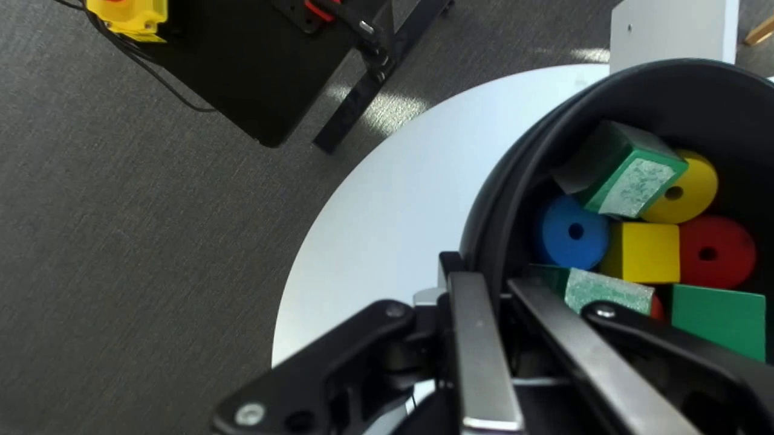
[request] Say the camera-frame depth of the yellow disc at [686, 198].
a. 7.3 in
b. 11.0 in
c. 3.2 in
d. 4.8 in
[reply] a
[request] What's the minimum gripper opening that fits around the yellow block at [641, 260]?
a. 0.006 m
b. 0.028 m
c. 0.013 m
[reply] b
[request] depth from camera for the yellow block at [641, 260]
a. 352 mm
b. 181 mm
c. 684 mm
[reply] b
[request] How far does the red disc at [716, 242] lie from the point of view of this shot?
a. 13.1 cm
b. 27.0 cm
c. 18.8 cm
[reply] c
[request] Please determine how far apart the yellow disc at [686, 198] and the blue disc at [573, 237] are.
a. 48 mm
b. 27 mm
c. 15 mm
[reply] a
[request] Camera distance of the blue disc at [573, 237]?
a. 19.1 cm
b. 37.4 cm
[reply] a
